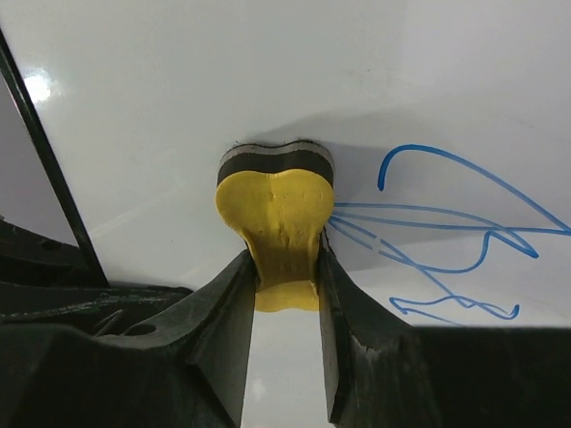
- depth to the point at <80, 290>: 185 millimetres
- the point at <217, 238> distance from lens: 167 millimetres
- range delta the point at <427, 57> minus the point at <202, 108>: -23 millimetres
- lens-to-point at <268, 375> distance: 249 millimetres
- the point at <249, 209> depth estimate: 114 millimetres
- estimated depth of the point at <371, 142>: 123 millimetres
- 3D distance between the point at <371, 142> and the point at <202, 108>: 57 millimetres
